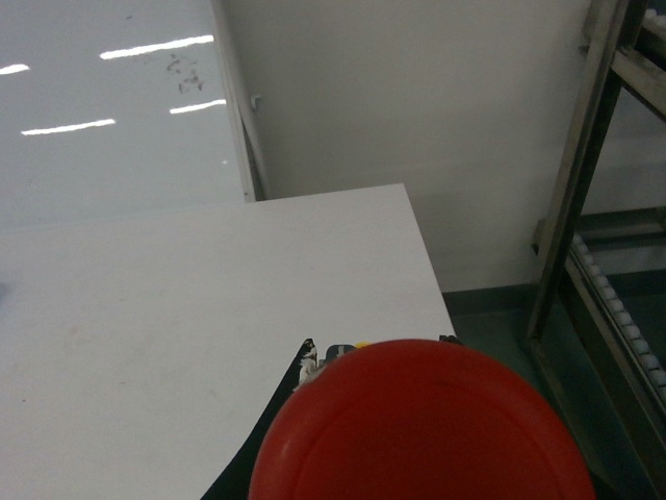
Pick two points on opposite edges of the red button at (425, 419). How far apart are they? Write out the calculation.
Real size ≈ 4.9 cm
Endpoints: (275, 419), (559, 419)
Apparent size = 559 - 275 = 284 px
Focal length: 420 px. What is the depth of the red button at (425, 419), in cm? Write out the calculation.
Depth = focal length · real size / apparent size = 420 · 4.9 / 284 = 7.2 cm
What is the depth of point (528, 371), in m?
1.191
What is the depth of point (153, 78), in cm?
62.9
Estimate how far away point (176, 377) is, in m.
0.434
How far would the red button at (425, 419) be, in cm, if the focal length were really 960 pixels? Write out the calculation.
Depth = focal length · real size / apparent size = 960 · 4.9 / 284 = 16.6 cm
